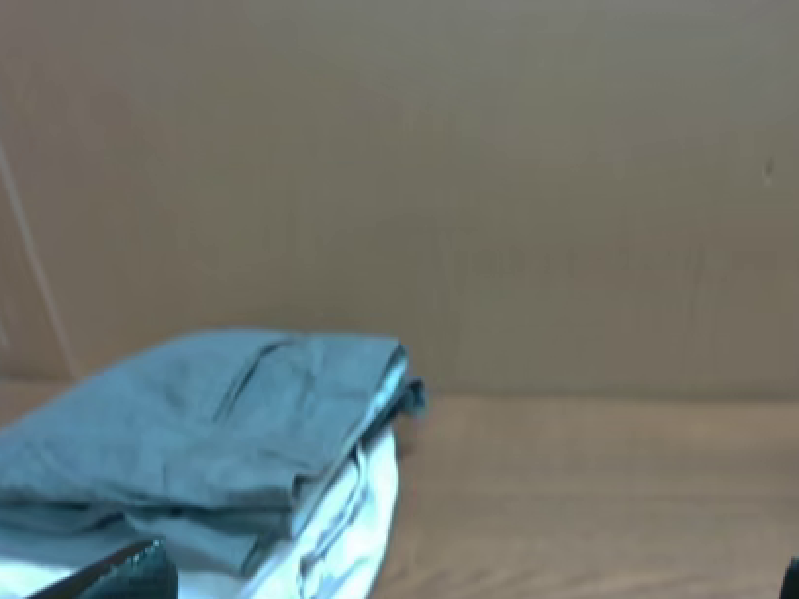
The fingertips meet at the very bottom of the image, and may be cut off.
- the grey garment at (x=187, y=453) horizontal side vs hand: Left
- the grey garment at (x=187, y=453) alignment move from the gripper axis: Left 0.19 m and down 0.17 m
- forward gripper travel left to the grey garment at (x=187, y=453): 0.27 m
